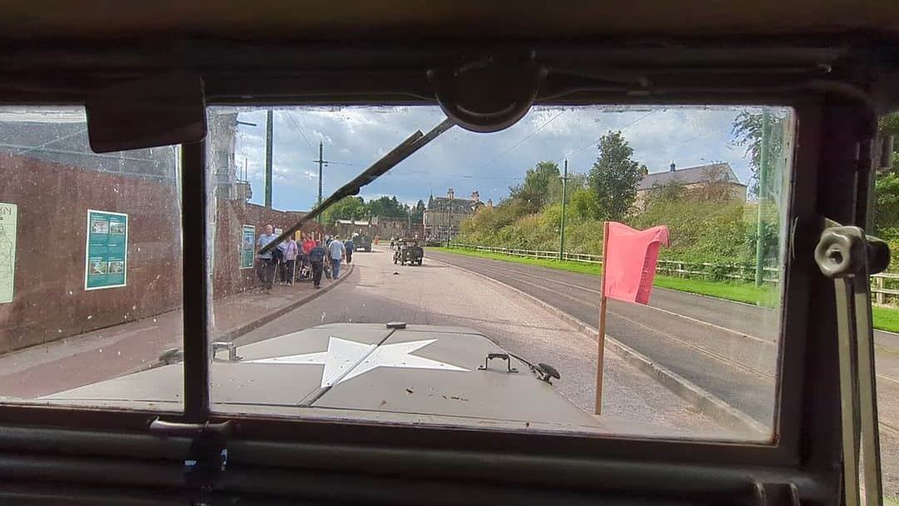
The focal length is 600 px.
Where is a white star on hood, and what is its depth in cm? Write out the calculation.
Location: (362, 359)
Edges: (247, 361), (464, 369)
Size in the image = √((464 − 247)² + (369 − 361)²) = 217 px
Actual size ≈ 49.8 cm
Distance from the camera = focal length × actual size / size in the image = 600 × 49.8 / 217 = 137.7 cm
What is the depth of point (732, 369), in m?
1.030
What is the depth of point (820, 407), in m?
0.919
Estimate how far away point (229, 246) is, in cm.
109.2
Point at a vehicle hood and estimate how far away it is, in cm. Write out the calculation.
Location: (358, 378)
Edges: (47, 395), (600, 423)
Size in the image = √((600 − 47)² + (423 − 395)²) = 554 px
Actual size ≈ 110.8 cm
Distance from the camera = focal length × actual size / size in the image = 600 × 110.8 / 554 = 120.0 cm
